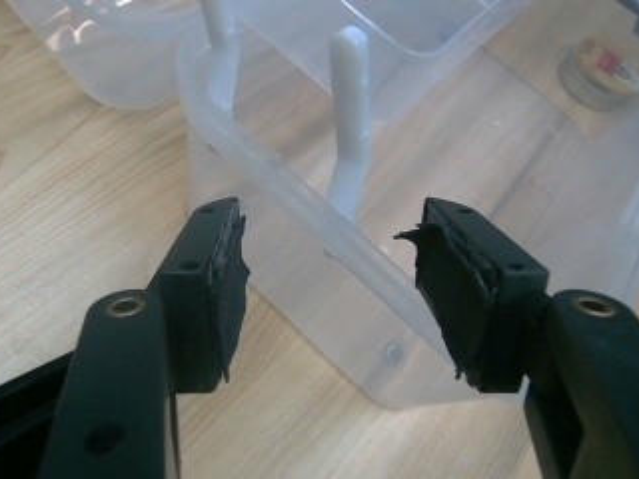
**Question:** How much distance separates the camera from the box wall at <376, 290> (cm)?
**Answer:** ~14.3 cm

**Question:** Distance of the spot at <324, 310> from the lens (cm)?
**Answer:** ~20.7 cm

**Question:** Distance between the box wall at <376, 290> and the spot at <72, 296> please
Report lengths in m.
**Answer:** ~0.148 m

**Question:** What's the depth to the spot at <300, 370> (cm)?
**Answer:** ~21.7 cm

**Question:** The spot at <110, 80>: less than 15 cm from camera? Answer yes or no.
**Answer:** No

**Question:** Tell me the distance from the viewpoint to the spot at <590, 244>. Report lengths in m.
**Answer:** ~0.195 m

